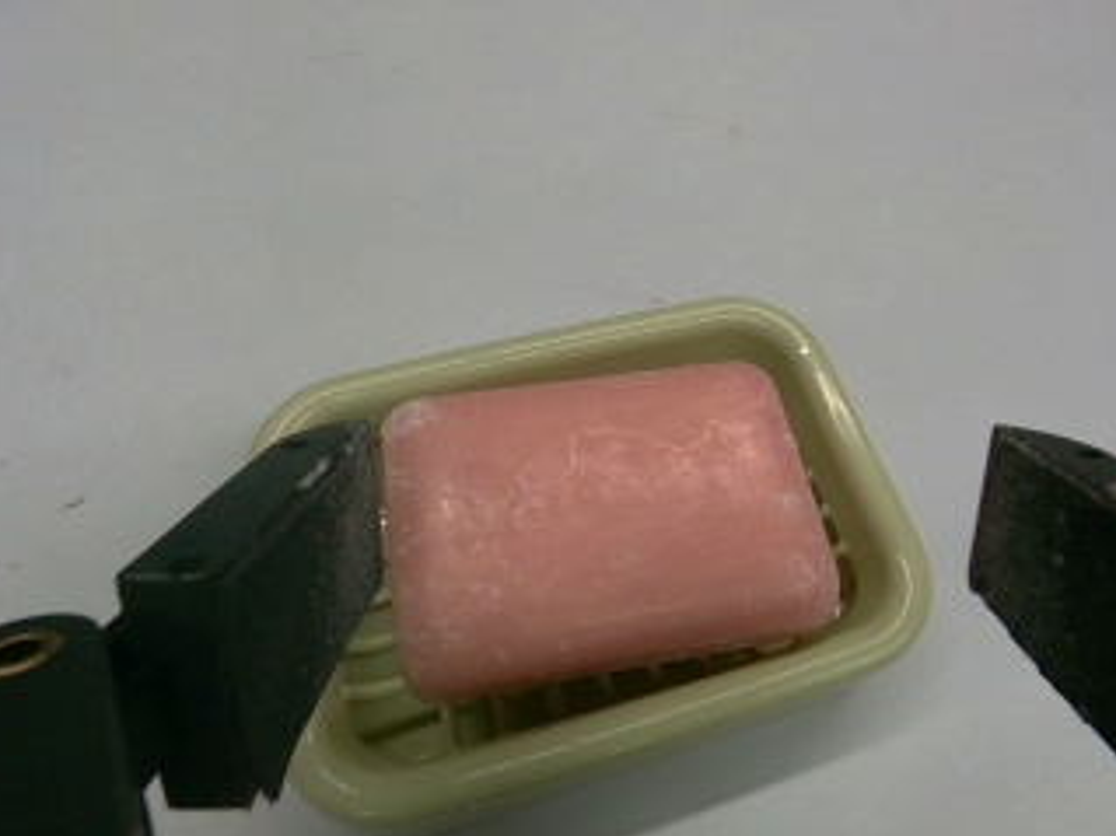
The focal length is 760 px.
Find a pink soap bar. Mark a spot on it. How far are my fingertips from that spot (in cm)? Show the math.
Where the fingertips would meet: at (666, 470), depth ≈ 11.4 cm
Pink soap bar: at (613, 522), depth ≈ 12.9 cm
Forward = object depth - fingertip depth = 12.9 - 11.4 = 1.5 cm
Right of the fingertips ≈ -0.8 cm
Down from the fingertips ≈ 1.0 cm
Straight-line distance = √(forward² + right² + down²) = √(1.5² + (-0.8)² + 1.0²) = 2.0 cm
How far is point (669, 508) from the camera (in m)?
0.13
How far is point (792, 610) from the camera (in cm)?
13.0
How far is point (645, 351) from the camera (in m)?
0.17
